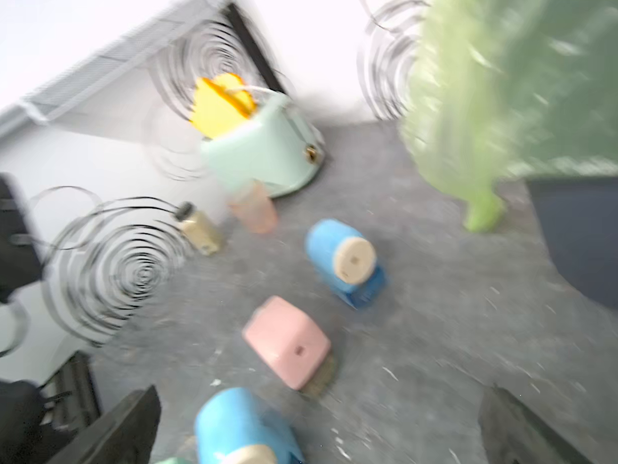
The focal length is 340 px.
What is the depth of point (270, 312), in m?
0.341
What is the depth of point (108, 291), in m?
0.726
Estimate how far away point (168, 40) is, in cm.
72.1
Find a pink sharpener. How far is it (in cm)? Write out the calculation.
Position in the image: (284, 336)
Edges: (256, 309), (317, 370)
Apparent span = √((317 − 256)² + (370 − 309)²) = 86 px
Real span ≈ 8.3 cm
Distance = focal length × real span ÷ apparent span = 340 × 8.3 ÷ 86 = 32.8 cm
